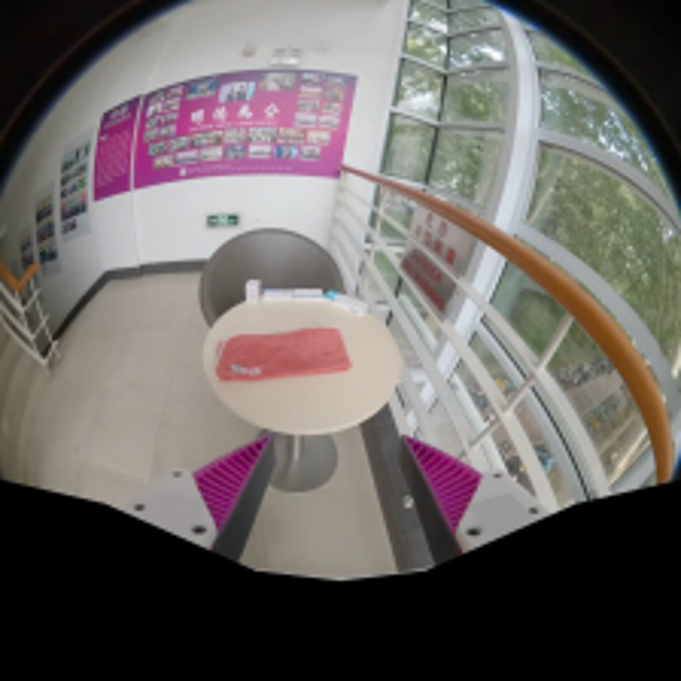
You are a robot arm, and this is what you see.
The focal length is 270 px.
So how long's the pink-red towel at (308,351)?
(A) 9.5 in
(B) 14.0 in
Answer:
B
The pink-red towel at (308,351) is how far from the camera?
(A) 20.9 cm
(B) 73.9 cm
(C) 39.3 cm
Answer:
B
